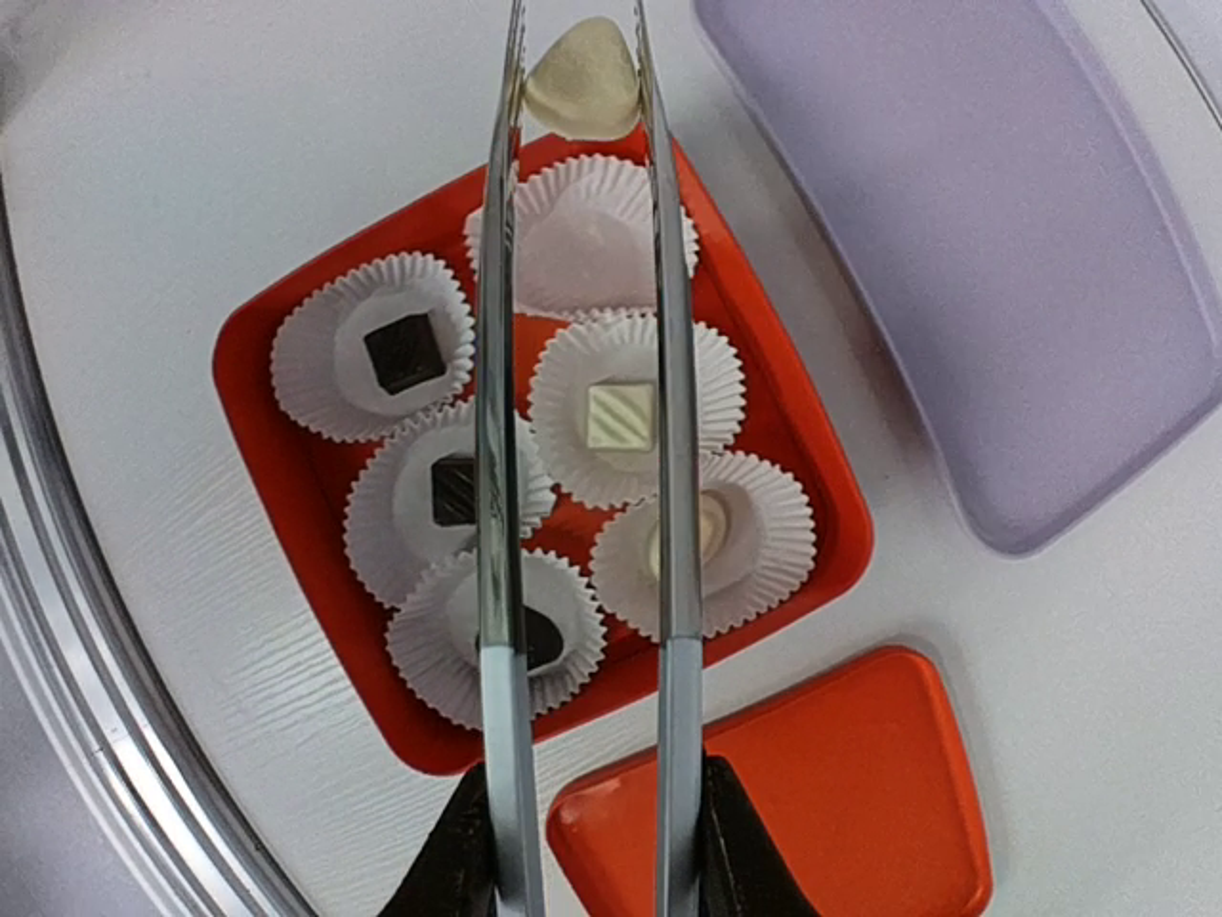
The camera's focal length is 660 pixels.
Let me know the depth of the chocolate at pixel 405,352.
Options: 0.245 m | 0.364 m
0.245 m
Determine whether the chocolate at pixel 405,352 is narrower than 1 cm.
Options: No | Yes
No
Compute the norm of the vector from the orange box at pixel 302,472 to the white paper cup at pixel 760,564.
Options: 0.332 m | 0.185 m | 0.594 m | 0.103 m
0.185 m
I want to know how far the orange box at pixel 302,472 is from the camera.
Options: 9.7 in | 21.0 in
9.7 in
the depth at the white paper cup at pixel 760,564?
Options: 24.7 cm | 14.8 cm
24.7 cm
